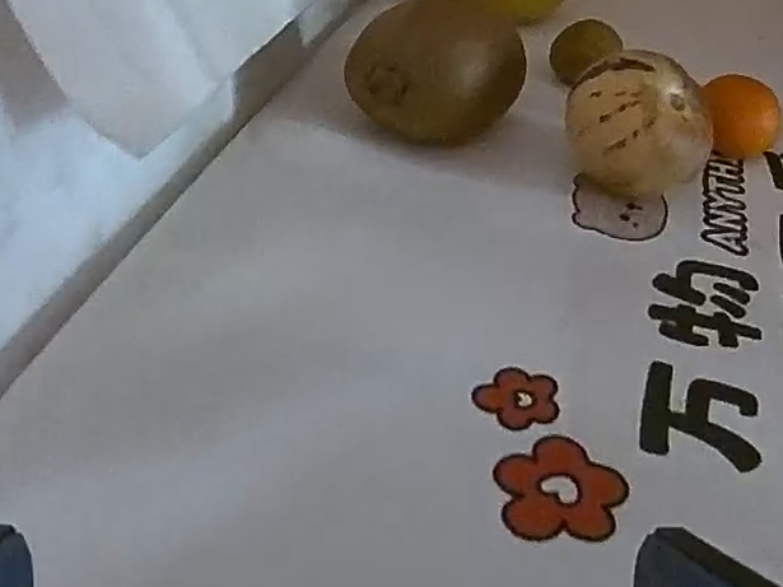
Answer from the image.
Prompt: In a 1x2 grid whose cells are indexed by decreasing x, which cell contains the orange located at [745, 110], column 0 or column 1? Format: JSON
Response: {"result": "column 0"}

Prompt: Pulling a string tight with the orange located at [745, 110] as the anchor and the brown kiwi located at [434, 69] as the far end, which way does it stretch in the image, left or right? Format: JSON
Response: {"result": "left"}

